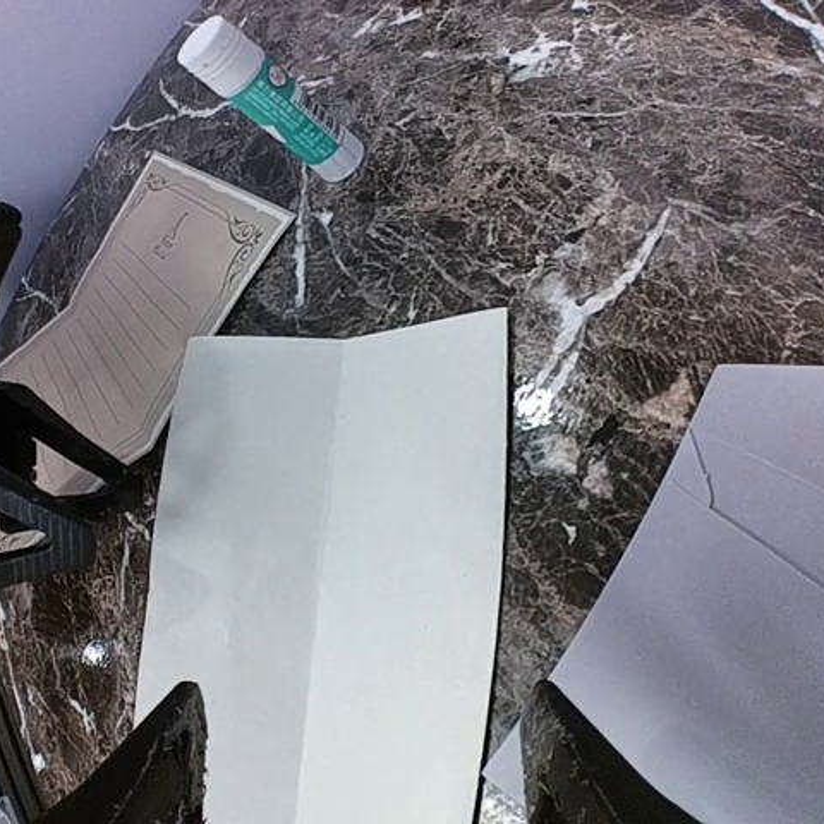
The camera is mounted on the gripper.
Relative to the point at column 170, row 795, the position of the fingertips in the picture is higher.
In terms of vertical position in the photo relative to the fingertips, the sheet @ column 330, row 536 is further up.
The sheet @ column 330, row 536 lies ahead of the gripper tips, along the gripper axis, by 9.8 centimetres.
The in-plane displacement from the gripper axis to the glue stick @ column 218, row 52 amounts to 5.1 centimetres to the left and 12.6 centimetres up.
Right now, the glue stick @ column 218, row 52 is 20.4 centimetres from the gripper tips.
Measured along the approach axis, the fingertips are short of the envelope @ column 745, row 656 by 1.5 centimetres.
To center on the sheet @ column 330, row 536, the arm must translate left.
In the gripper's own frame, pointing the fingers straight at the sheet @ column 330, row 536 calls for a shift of 1.1 centimetres to the left and 3.5 centimetres down.
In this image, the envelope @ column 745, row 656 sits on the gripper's right.
